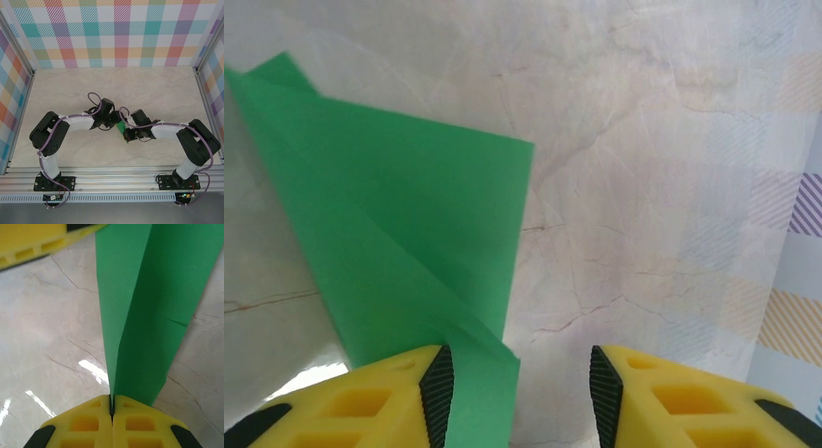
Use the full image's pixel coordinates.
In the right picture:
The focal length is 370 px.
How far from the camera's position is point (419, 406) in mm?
68

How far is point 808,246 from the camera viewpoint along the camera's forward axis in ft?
1.68

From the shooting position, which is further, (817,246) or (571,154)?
(817,246)

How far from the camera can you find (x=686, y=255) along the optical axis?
0.831 feet

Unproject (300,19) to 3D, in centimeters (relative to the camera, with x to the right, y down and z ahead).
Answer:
(-4.6, -4.3, 7.7)

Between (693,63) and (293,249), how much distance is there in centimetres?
21.2

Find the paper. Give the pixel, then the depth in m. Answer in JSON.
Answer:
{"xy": [412, 215], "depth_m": 0.102}

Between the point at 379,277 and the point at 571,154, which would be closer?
the point at 379,277

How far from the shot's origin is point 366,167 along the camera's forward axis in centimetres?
9.1

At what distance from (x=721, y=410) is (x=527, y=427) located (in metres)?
0.12

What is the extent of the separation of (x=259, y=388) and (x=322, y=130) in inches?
2.48

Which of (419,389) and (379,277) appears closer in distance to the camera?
(419,389)

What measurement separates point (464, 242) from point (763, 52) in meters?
0.29

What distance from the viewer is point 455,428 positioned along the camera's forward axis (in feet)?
0.42

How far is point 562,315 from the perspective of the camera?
165mm

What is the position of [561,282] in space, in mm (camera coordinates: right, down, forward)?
(19, 25, 160)

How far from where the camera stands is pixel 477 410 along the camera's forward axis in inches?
5.35

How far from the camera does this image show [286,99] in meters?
0.08
